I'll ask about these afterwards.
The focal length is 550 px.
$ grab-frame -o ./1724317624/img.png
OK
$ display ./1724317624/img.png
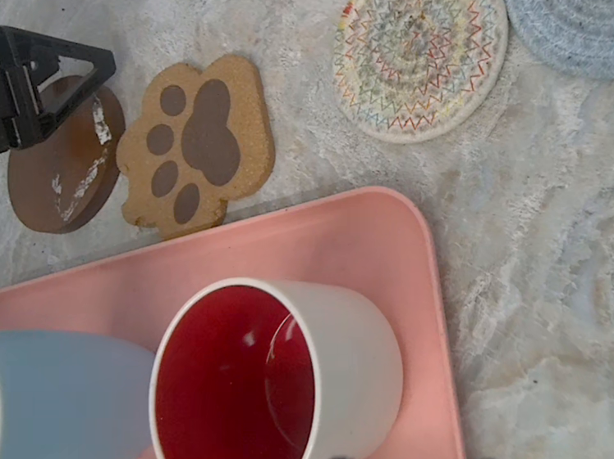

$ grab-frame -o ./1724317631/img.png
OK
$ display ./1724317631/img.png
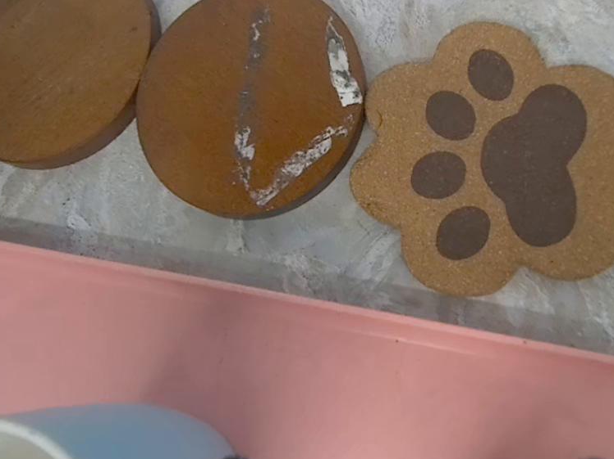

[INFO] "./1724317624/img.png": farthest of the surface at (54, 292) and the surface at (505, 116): the surface at (54, 292)
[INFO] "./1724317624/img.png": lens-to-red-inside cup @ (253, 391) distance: 30.3 centimetres
